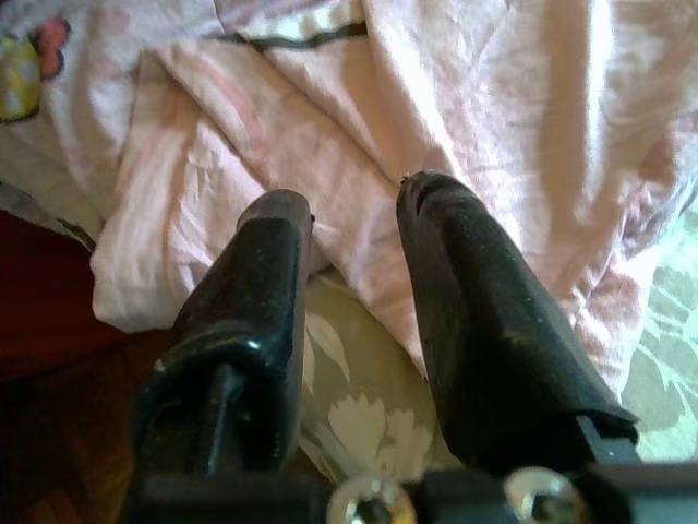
(1) How far back from the lens is the spot at (442, 37)?
Solution: Looks like 9.6 inches.
(2) How long would a straight line from the spot at (610, 19) to the spot at (324, 402) be?
Solution: Around 10.3 inches.
(3) Hey, which is nearer the camera, the spot at (153, 38) or the spot at (610, 19)?
Solution: That's the spot at (610, 19).
(4) Order the spot at (23, 424) and the spot at (324, 402) by distance to the camera: which is closest?
Solution: The spot at (324, 402) is closest.
